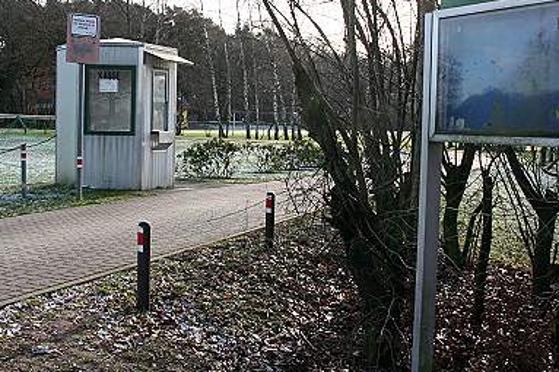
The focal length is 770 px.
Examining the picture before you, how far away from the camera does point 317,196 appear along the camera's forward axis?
21.5ft

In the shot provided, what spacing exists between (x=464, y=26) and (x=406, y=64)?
76.2 inches

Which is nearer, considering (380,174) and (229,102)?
(380,174)

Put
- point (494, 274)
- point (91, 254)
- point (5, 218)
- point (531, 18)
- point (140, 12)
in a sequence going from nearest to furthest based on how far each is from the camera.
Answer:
point (531, 18), point (494, 274), point (91, 254), point (5, 218), point (140, 12)

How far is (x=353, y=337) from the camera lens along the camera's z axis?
6.21 metres

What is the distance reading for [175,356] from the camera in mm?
5917

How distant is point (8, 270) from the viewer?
7925mm

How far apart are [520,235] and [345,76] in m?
1.88

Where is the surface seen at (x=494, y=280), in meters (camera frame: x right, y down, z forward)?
(1.91, 0.84, 7.06)

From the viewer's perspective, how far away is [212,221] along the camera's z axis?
11.8 m

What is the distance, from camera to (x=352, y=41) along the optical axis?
5558 millimetres

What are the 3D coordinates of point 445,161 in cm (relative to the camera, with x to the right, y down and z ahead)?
(144, -22, 677)

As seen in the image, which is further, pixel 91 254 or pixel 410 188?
pixel 91 254

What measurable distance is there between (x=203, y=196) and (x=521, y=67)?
40.2ft

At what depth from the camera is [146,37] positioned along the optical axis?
43.2 metres

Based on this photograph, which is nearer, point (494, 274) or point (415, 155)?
point (415, 155)

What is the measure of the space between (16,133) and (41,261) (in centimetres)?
1725

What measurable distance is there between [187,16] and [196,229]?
28.2 m

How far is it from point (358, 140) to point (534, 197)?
1.47 metres

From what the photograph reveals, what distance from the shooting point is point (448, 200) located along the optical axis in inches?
275

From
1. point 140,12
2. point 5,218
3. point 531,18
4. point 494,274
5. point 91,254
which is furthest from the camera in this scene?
point 140,12

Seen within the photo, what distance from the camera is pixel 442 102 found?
394 cm

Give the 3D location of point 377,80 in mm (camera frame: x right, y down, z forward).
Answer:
(717, -772, 5690)
